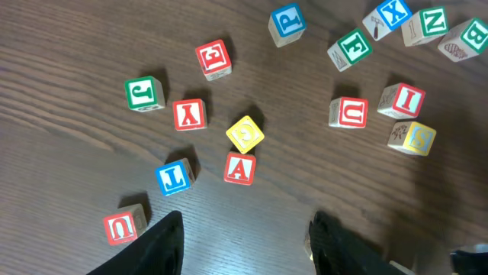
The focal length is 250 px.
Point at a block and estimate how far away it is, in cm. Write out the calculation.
Pixel: (287, 25)
Edges: (270, 32), (303, 17)
Apparent size = sqrt((303 - 270)^2 + (32 - 17)^2) = 36 px
Actual size: about 3.9 cm
Depth = focal length * actual size / apparent size = 250 * 3.9 / 36 = 27.1 cm
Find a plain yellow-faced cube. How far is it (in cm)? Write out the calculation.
Pixel: (412, 136)
Edges: (406, 153), (417, 122)
Apparent size = sqrt((417 - 406)^2 + (153 - 122)^2) = 33 px
Actual size: about 3.6 cm
Depth = focal length * actual size / apparent size = 250 * 3.6 / 33 = 27.3 cm
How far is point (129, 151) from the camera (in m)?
0.29
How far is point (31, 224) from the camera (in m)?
0.28
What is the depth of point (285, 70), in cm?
29.0
